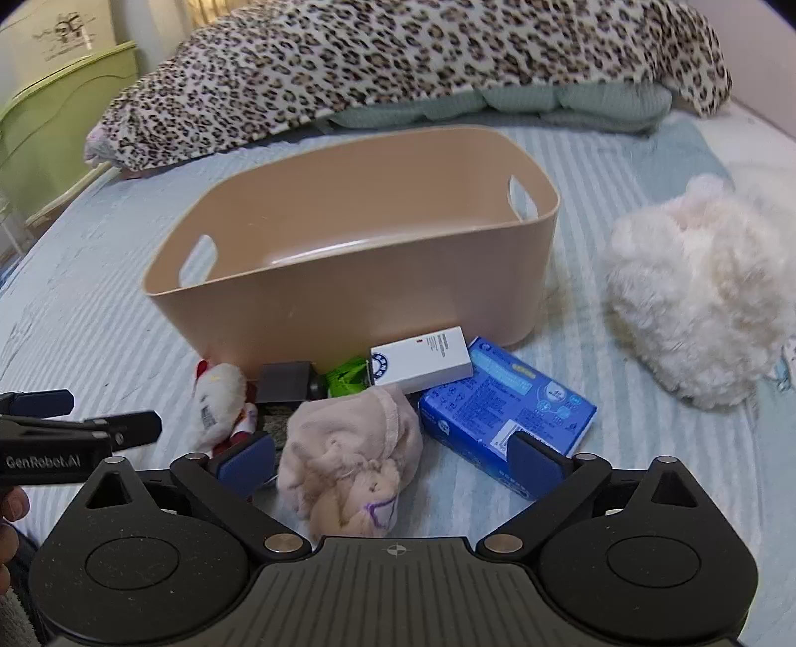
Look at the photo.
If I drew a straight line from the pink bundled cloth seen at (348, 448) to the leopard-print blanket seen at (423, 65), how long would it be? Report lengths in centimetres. 62 cm.
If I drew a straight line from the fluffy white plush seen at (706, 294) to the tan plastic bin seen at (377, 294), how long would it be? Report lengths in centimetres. 21 cm.
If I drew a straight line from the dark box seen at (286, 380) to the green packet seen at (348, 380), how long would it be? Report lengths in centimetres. 4 cm.
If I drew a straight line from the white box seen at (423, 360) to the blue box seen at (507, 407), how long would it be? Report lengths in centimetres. 6 cm.
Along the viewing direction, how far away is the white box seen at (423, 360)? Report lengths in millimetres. 226 mm.
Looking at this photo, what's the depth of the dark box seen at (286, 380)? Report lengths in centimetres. 25 cm.
